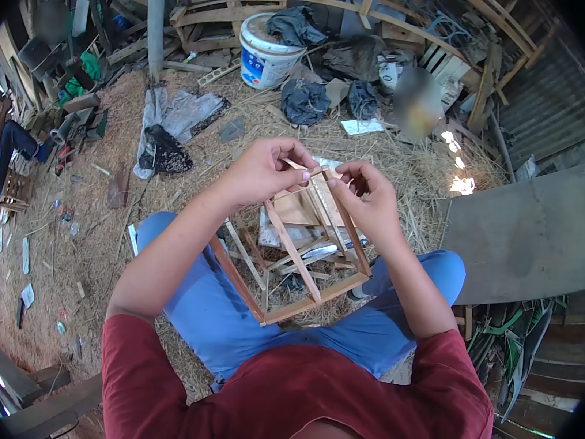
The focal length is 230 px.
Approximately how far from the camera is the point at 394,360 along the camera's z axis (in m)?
0.41

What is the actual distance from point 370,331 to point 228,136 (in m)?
0.92

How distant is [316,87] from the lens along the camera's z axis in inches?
36.56

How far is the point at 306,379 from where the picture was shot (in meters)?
0.24

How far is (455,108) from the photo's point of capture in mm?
1148

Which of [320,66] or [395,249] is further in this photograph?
[320,66]

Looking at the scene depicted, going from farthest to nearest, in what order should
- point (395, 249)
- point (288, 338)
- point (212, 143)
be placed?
point (212, 143), point (288, 338), point (395, 249)

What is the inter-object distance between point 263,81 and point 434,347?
1187mm

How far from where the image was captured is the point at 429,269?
17.71 inches

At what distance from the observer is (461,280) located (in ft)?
1.30

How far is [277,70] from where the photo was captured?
0.87m

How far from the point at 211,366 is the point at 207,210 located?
36.1cm

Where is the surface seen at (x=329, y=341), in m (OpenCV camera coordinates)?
(0.086, 0.279, 0.456)

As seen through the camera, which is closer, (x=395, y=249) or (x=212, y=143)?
(x=395, y=249)

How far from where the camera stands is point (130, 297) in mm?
239

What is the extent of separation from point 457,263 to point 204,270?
0.54m

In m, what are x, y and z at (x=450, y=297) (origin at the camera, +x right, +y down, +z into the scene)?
(0.366, 0.176, 0.399)

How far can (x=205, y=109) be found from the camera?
912 mm

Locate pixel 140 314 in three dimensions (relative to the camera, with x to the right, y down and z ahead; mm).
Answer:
(-230, 144, 262)

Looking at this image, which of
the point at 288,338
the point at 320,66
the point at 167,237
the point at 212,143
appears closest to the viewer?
the point at 167,237

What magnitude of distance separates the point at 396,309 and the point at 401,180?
743mm

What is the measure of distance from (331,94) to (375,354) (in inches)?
43.06
